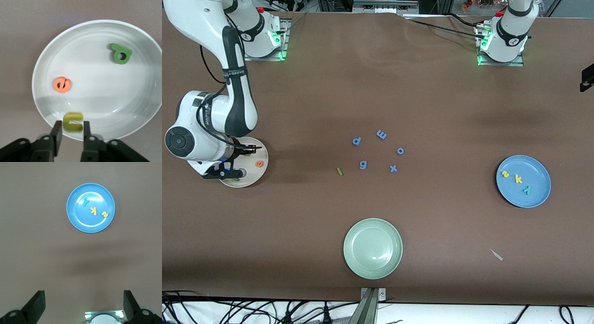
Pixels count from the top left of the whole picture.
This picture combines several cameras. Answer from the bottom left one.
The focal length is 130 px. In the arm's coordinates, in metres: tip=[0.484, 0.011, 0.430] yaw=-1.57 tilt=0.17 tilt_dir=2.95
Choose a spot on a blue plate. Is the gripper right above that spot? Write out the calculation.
Blue plate: pixel (74, 217)
Spot straight below the gripper: (93, 232)
Error right in the picture ≈ -0.081 m
Error up in the picture ≈ 0.063 m
Picture right, in the arm's axes = (cos(yaw), sin(yaw)) = (cos(-1.57), sin(-1.57)) = (0.001, -1.000)
Picture up, in the arm's axes = (-sin(yaw), cos(yaw)) = (1.000, 0.001)
Move = error right * picture right + error up * picture up = -0.081 * (0.001, -1.000) + 0.063 * (1.000, 0.001) = (0.063, 0.081) m
Target = tip + move = (0.484, 0.011) + (0.063, 0.081) = (0.547, 0.092) m
Distance to move = sqrt(0.063^2 + 0.081^2) = 0.103 m
Lined up (within 0.02 m)? 0.103 >= 0.02, so no
